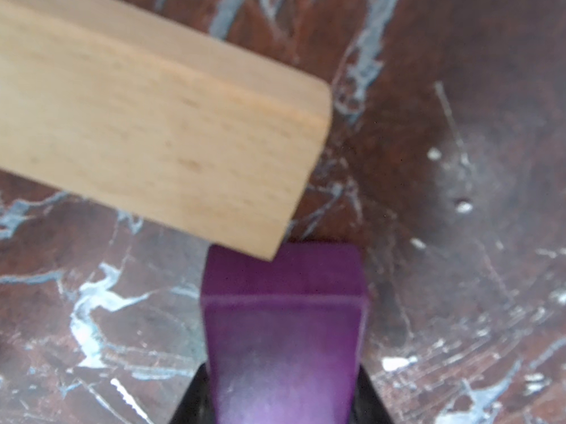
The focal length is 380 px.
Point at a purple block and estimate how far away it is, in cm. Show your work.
Location: (285, 310)
Opposite edges: (208, 363), (359, 358)
Size in pixels = sqrt((359 - 208)^2 + (363 - 358)^2) = 151 px
Real size ≈ 2.8 cm
Depth = focal length * real size / size in pixels = 380 * 2.8 / 151 = 7.0 cm
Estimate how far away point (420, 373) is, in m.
0.094
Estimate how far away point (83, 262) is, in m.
0.087
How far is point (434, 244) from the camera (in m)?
0.074
